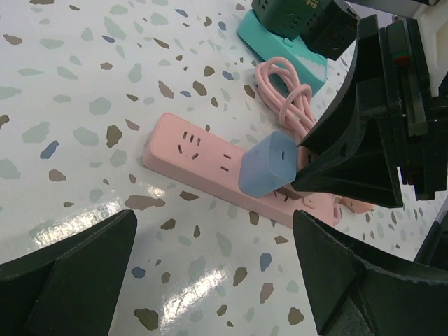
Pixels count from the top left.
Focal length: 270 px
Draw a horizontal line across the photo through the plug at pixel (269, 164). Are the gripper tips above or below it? below
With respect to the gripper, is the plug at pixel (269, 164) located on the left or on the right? right
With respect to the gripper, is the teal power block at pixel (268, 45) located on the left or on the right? right
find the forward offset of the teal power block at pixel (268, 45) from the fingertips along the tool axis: 0.267m
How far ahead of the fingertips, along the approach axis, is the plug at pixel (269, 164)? 0.061m
